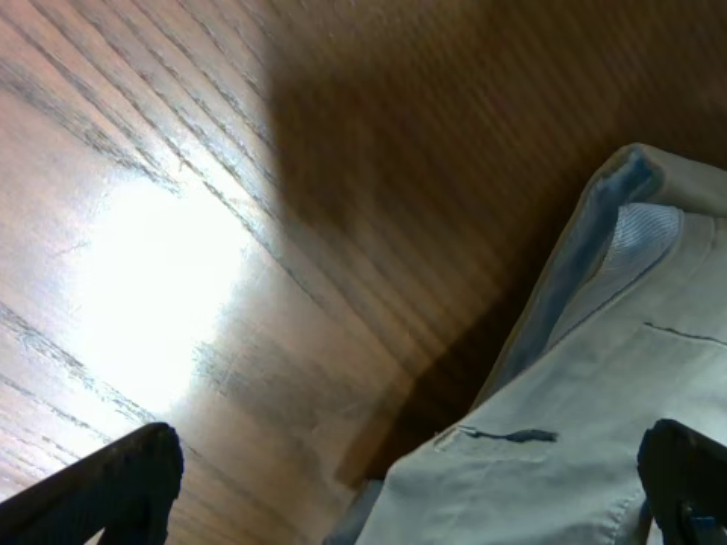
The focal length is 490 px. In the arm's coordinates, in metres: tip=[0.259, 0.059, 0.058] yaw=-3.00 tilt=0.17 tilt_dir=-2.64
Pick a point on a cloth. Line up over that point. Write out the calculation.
Cloth: at (706, 320)
Spot straight below the gripper: (374, 291)
Error right in the image ≈ 0.114 m
Error up in the image ≈ -0.011 m
Image right, in the arm's axes = (cos(yaw), sin(yaw)) = (cos(-3.00), sin(-3.00)) = (-0.990, -0.141)
Image up, in the arm's axes = (-sin(yaw), cos(yaw)) = (0.141, -0.990)
Move = error right · image right + error up · image up = 0.114 · (-0.990, -0.141) + (-0.011) · (0.141, -0.990) = (-0.114, -0.005) m
Target = tip + move = (0.259, 0.059) + (-0.114, -0.005) = (0.145, 0.054) m
Length of the move = √((-0.114)² + (-0.005)²) = 0.114 m
Lined up before the move (within 0.02 m)? 0.114 ≥ 0.02, so no
